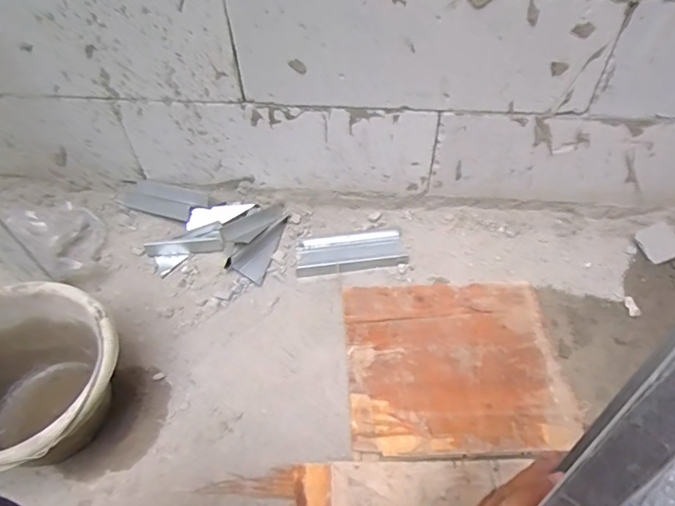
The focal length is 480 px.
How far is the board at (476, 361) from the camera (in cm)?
78.2
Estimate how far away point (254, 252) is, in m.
0.92
